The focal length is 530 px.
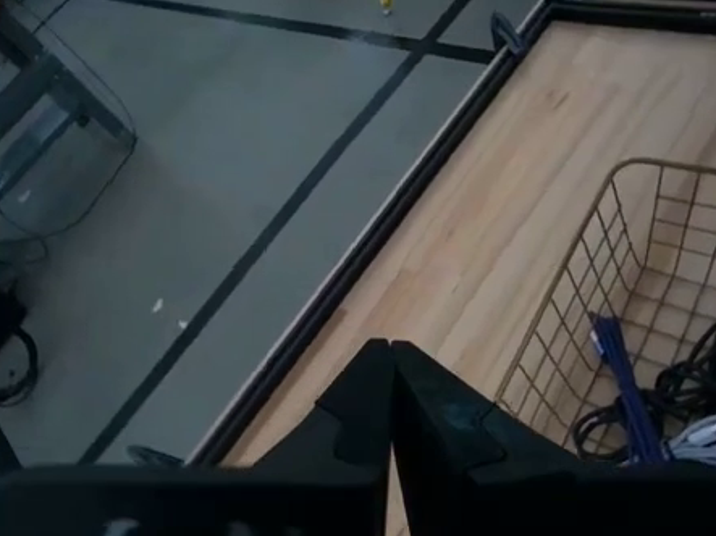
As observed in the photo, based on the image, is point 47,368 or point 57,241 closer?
point 47,368

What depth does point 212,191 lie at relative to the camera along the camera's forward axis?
2215mm

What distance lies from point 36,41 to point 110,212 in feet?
2.692

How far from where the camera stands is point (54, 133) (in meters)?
2.758

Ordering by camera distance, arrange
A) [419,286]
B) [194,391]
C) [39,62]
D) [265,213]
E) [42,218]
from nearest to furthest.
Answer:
[419,286], [194,391], [265,213], [39,62], [42,218]

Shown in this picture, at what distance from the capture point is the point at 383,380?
85 mm

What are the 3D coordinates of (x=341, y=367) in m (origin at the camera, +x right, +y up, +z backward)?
(-0.018, -0.108, -0.567)

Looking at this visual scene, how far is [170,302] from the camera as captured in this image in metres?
1.973

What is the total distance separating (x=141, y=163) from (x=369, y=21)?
127.8cm

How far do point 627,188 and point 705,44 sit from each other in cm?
21.6

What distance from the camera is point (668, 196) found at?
20.73 inches

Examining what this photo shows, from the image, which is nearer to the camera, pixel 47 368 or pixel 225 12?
pixel 47 368

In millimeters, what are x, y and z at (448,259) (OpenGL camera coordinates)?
(100, 10, -586)

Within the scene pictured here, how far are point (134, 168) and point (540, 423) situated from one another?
251.2 centimetres

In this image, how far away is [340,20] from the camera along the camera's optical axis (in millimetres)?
2516

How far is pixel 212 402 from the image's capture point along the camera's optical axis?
1662mm

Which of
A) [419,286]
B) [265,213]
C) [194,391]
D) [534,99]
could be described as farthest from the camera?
[265,213]

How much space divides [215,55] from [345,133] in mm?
1171

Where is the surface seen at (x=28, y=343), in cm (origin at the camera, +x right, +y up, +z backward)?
(-134.8, -30.7, -209.1)

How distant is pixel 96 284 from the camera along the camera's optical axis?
7.225ft

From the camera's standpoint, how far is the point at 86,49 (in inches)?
134.88

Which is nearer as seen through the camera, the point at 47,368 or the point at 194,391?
the point at 194,391

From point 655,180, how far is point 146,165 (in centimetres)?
241.6
